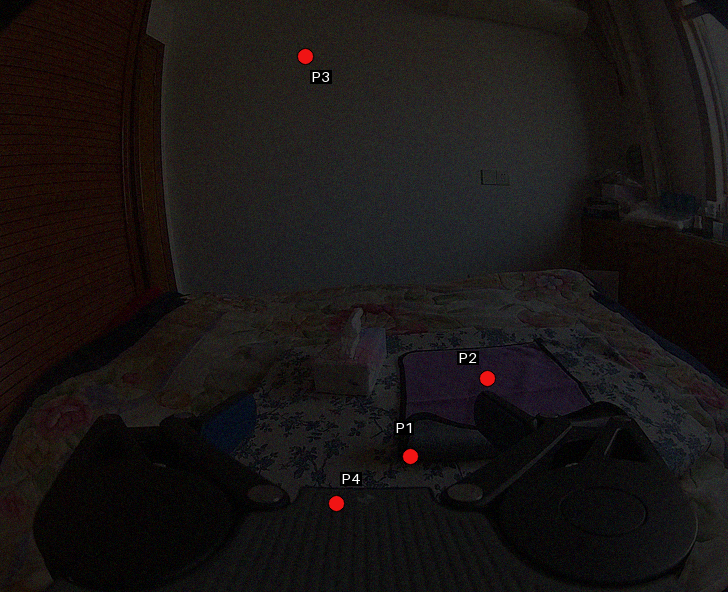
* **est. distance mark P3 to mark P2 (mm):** 1832
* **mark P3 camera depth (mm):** 1419
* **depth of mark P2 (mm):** 501
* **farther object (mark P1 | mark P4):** mark P1
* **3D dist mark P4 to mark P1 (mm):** 309
